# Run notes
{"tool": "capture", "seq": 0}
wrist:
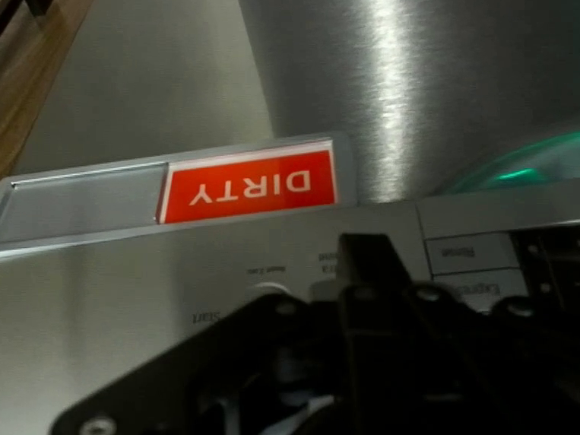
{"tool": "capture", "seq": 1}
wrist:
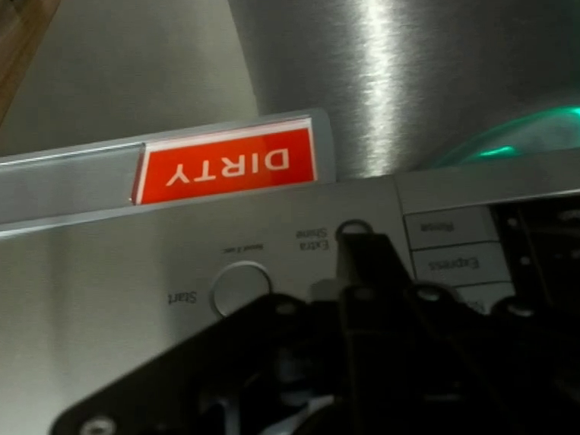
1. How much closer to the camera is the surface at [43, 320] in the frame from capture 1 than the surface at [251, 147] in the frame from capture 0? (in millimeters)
65
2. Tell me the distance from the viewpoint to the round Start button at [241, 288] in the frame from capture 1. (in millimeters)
194
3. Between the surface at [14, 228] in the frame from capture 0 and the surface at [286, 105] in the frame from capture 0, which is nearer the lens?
surface at [14, 228] in the frame from capture 0
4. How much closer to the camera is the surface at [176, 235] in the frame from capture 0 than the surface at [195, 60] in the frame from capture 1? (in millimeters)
87
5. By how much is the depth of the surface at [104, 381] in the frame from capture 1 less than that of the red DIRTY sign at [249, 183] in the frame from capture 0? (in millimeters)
67
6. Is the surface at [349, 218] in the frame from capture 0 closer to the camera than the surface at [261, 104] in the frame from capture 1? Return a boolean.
true
